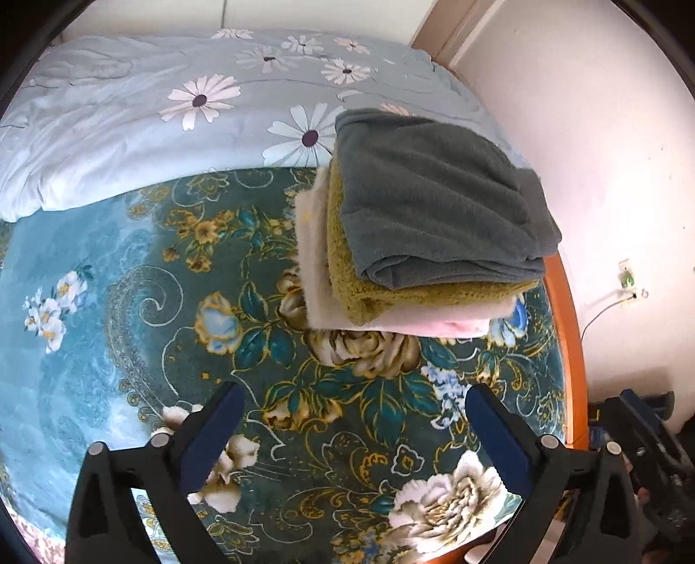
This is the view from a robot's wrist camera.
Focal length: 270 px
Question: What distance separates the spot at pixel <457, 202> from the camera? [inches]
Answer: about 8.2 inches

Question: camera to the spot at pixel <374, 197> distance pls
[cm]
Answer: about 19.6 centimeters

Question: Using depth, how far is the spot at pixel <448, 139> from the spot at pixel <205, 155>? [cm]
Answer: about 39.8 centimeters

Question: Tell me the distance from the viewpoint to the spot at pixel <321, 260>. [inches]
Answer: about 11.2 inches

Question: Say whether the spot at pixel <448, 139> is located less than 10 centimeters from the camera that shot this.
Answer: no

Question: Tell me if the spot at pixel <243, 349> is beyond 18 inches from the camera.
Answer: no

